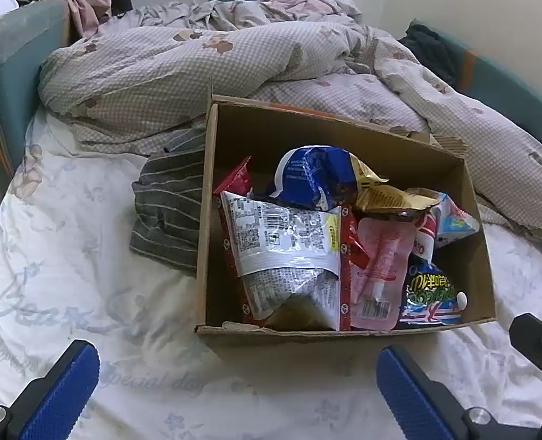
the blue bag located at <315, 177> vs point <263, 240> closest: point <263, 240>
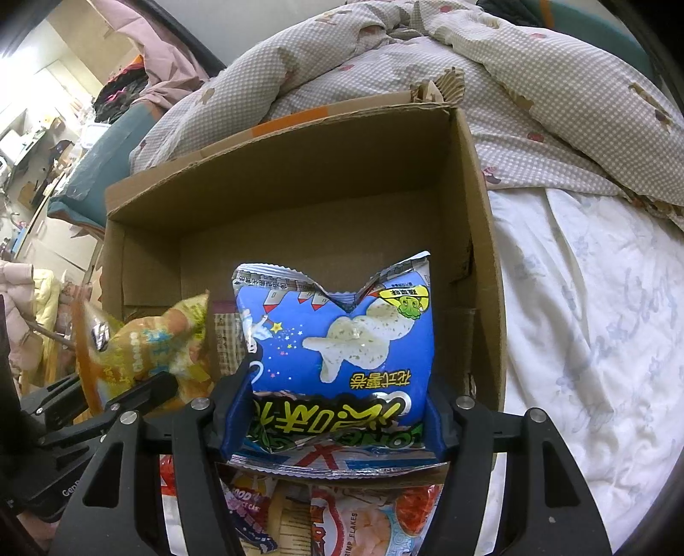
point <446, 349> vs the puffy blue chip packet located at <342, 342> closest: the puffy blue chip packet located at <342, 342>
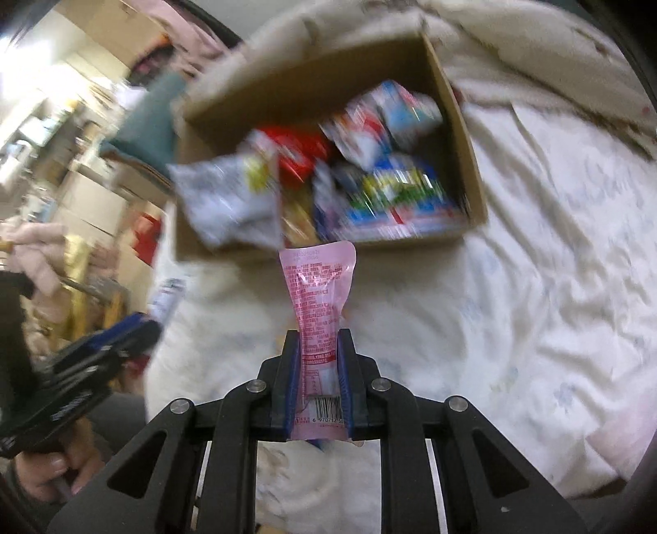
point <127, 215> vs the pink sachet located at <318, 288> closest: the pink sachet located at <318, 288>
